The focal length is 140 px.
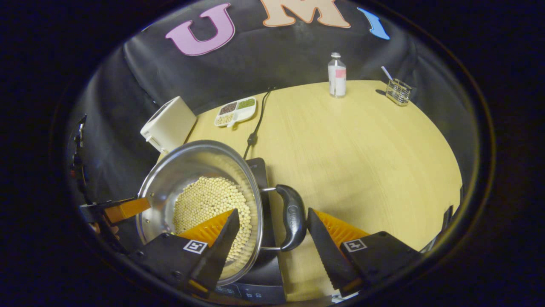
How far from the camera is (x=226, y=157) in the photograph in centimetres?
19.8

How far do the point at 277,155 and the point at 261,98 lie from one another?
343 millimetres

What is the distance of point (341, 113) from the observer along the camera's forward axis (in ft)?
1.205

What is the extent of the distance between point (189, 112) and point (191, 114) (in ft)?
0.061

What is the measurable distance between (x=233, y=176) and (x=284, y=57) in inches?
21.35

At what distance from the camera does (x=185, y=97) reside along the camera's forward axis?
1.717 feet

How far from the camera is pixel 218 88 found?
20.76 inches

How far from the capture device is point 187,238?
2.72 inches

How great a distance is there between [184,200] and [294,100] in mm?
491

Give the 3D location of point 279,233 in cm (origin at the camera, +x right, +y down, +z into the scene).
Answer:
(1.1, 14.6, 20.0)

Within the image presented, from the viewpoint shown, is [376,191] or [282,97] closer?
[376,191]

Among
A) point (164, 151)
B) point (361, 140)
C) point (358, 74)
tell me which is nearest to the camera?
point (361, 140)

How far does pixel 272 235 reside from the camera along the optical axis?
165mm

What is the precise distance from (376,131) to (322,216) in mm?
327

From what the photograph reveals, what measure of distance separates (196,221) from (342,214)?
0.884 feet

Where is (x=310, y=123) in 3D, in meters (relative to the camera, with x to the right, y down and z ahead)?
(0.107, -0.107, 0.371)

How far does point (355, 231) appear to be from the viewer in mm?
86

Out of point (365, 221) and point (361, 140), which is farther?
point (361, 140)

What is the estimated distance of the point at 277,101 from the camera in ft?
1.599

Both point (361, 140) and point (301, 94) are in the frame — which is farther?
point (301, 94)

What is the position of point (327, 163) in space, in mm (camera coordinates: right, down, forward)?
(120, 15, 286)

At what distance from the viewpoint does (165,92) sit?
45.0 centimetres

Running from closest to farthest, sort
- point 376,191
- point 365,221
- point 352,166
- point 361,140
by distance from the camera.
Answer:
point 365,221 < point 376,191 < point 352,166 < point 361,140
